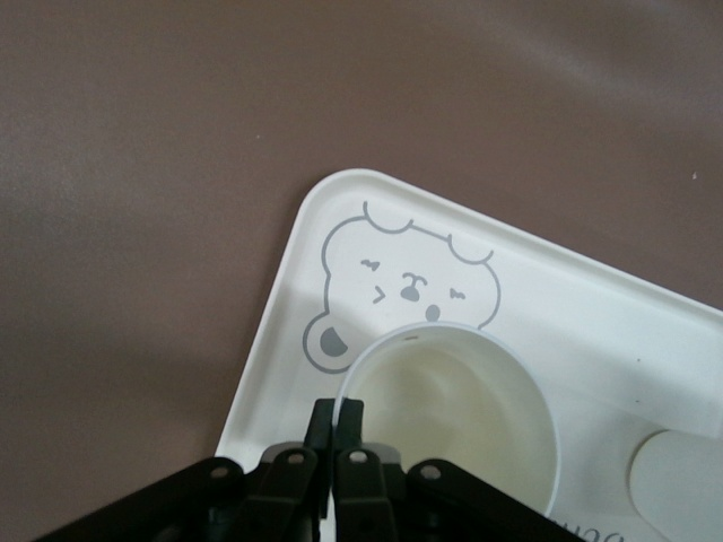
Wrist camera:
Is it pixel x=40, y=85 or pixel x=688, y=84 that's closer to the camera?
Pixel x=40, y=85
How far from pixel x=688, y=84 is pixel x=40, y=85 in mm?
Approximately 369 mm
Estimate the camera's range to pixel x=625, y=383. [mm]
Approximately 260 mm
